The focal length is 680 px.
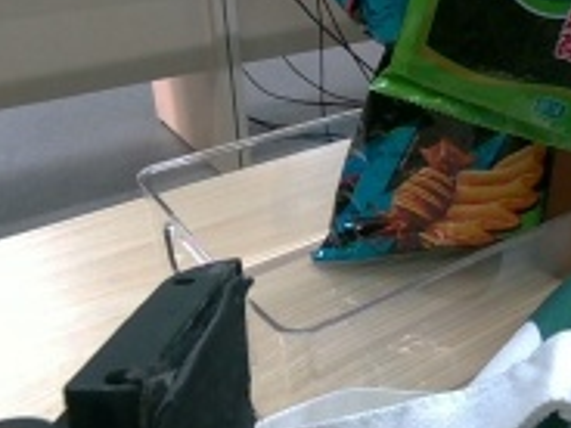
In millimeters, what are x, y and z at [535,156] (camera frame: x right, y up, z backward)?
(131, 31, -341)

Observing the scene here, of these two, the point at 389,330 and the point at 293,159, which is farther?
the point at 293,159

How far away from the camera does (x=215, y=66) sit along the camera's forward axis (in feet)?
5.464

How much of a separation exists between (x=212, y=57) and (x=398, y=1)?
4.529ft

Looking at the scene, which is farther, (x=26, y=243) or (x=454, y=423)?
(x=26, y=243)

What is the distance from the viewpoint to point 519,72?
274 mm

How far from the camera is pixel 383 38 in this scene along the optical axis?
0.325 metres

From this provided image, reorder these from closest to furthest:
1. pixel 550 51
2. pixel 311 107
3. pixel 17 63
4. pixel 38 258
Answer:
pixel 550 51 → pixel 38 258 → pixel 17 63 → pixel 311 107

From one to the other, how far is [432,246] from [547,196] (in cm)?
7.0

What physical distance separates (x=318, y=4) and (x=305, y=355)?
1529mm

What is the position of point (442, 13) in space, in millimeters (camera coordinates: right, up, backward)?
(65, 82, -274)

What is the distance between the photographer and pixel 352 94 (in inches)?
80.62

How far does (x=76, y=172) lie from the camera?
187.4 centimetres

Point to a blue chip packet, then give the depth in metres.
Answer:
[429, 187], 0.351 metres

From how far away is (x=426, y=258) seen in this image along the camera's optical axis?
39.1cm

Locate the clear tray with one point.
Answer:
[212,215]

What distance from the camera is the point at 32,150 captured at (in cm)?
199.3

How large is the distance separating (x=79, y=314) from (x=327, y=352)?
170mm

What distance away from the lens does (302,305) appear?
371 mm
